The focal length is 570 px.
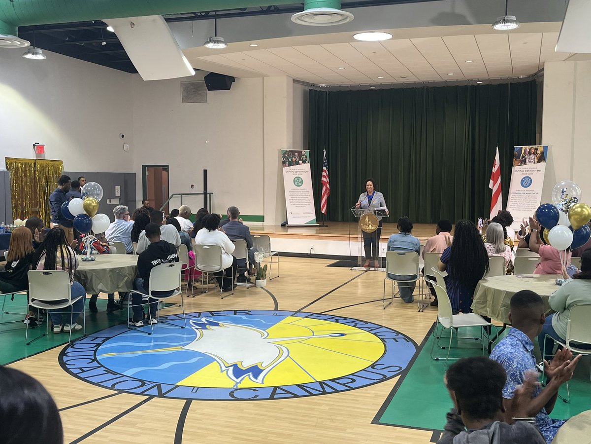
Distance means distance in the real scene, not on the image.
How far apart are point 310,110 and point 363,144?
189cm

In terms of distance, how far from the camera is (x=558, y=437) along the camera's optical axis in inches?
77.6

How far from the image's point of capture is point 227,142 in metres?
15.8

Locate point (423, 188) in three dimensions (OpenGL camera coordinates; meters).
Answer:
(3.73, 0.98, -16.53)

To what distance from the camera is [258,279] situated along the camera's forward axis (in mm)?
8852

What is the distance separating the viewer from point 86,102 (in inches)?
588

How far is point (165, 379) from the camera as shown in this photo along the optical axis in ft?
16.0

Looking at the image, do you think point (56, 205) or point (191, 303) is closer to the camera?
point (191, 303)

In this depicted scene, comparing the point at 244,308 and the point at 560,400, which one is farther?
the point at 244,308

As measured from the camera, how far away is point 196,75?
52.5 feet

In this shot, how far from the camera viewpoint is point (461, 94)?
52.1 feet

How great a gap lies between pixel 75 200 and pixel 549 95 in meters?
10.1

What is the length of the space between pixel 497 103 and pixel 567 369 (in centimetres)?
1436

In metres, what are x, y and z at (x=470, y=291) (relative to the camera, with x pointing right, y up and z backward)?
(1.78, -0.70, -5.77)

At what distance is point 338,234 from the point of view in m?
13.2

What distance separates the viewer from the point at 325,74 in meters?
14.6

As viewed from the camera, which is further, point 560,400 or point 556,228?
point 556,228

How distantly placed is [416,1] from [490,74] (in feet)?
20.0

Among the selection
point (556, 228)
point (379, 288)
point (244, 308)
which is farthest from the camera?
point (379, 288)

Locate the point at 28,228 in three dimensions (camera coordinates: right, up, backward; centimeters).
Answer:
(-318, -7, -677)

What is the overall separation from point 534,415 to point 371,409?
191 cm

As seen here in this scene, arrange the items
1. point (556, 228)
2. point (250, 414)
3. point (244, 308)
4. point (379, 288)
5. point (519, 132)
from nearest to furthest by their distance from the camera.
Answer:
point (250, 414)
point (556, 228)
point (244, 308)
point (379, 288)
point (519, 132)

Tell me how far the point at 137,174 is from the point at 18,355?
11816 mm
